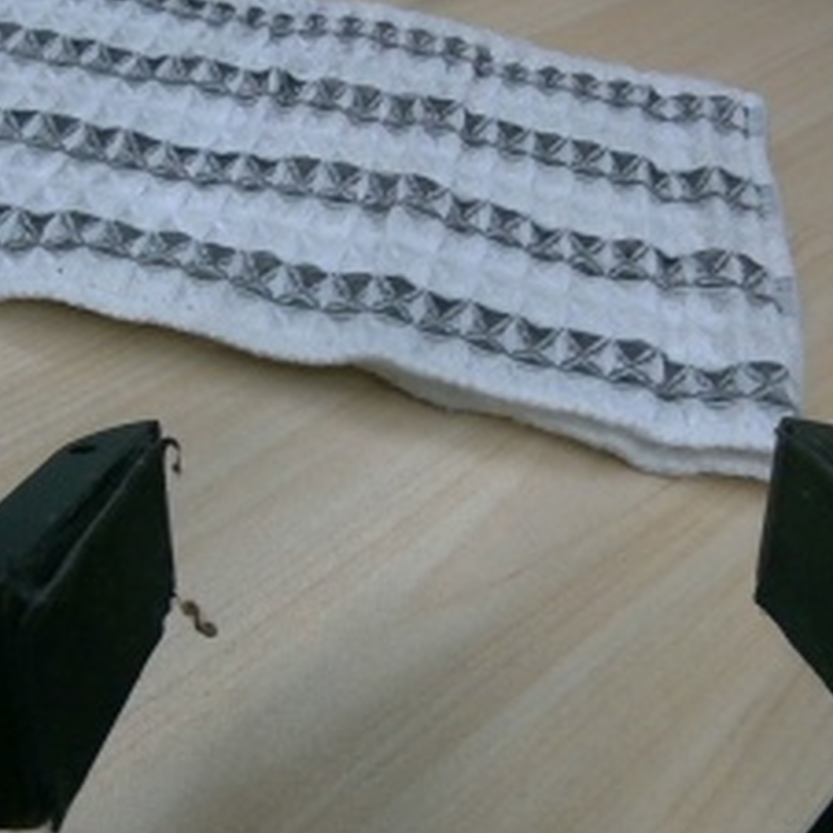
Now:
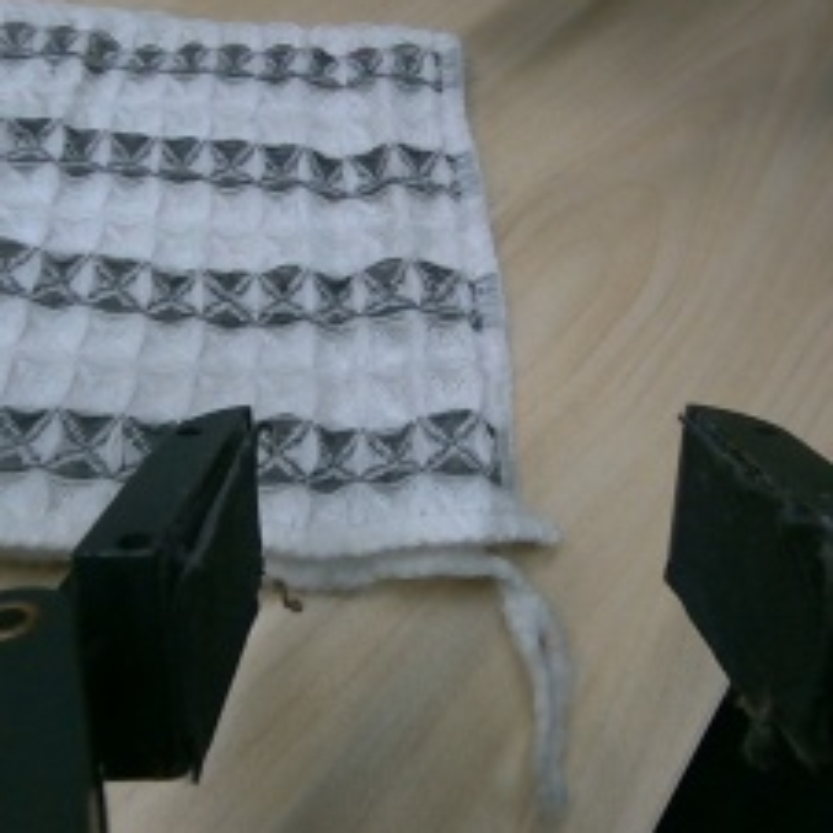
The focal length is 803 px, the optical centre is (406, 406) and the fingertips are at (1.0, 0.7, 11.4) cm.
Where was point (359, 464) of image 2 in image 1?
[690, 387]
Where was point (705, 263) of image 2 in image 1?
out of view
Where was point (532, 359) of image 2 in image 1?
[813, 349]
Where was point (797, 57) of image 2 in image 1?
out of view
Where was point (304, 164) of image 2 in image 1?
[642, 169]
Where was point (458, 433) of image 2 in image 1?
[773, 378]
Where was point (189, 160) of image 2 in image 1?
[553, 151]
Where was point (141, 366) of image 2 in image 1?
[526, 286]
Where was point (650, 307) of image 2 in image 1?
out of view
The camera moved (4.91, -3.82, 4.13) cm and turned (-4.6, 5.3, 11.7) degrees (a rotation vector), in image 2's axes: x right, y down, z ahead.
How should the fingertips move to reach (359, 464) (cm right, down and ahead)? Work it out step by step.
Same point in image 1: (690, 387)
Lens distortion: small
Without the rotation = (690, 387) rotated by (4.6, -5.3, -11.7) degrees = (595, 275)
Shift in x = 595 − 359 = 236 px
Pixels from centre = 595 − 406 = 189 px
Depth = (focal length × move right − pixels from centre × move ahead) ÷ shift = (803 × 4.91 − 189 × 4.13) ÷ 236 = (3942.73 − 780.57) ÷ 236 = 3162.16 ÷ 236 = 13.4 cm
Right of the camera = (x − centre x) × depth ÷ focal length = (359 − 406) × 13.4 ÷ 803 = -0.8 cm
Down from the camera = (y − centre y) × depth ÷ focal length = (464 − 406) × 13.4 ÷ 803 = 1.0 cm
Offset = (right, down, depth) − fingertips = (-0.8, 1.0, 13.4) − (1.0, 0.7, 11.4) = (-1.8, 0.3, 2.0) cm
Between the fingers? no
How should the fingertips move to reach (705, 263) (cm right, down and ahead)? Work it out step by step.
Same point in image 1: out of view, so can't triangulate
Estimated depth ≈ 16.9 cm
Right of the camera = (x − centre x) × depth ÷ focal length = (705 − 406) × 16.9 ÷ 803 = 6.3 cm
Down from the camera = (y − centre y) × depth ÷ focal length = (263 − 406) × 16.9 ÷ 803 = -3.0 cm
Offset = (right, down, depth) − fingertips = (6.3, -3.0, 16.9) − (1.0, 0.7, 11.4) = (5.3, -3.7, 5.5) cm
Between the fingers? no
